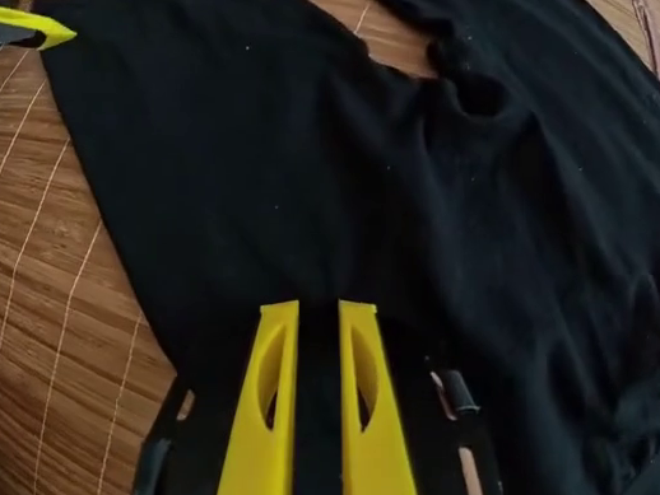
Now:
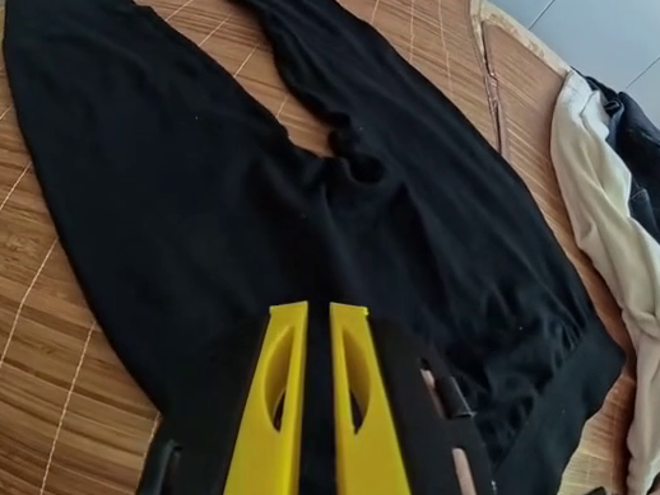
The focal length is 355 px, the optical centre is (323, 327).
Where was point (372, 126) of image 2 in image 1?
[486, 35]
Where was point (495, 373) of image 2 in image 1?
[631, 399]
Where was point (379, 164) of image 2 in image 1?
[498, 88]
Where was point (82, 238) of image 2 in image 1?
[123, 217]
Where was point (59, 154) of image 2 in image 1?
[97, 120]
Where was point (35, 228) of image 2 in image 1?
[79, 209]
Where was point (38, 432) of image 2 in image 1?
[95, 425]
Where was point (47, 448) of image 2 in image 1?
[104, 441]
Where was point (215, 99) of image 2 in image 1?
[273, 21]
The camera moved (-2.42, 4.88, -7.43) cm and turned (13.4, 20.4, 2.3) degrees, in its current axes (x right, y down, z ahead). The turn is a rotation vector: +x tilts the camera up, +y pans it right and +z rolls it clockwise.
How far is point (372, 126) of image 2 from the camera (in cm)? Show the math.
In image 1: (486, 35)
Lens distortion: too large to triangulate
Estimated depth ≈ 38.5 cm
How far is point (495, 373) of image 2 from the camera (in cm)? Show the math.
In image 1: (631, 399)
Lens distortion: too large to triangulate
Estimated depth ≈ 31.9 cm
